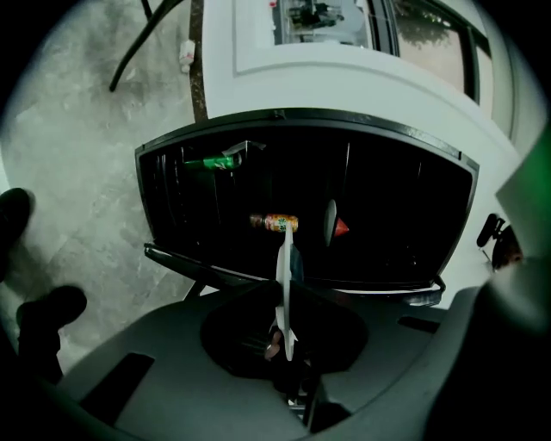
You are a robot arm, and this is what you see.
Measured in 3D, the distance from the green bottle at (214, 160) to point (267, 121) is 0.24 metres.
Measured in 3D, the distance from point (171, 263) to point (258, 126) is 0.46 metres.
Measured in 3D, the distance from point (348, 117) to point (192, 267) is 0.50 metres.
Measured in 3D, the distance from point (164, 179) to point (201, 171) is 0.13 metres.
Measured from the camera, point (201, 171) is 0.43 metres away.
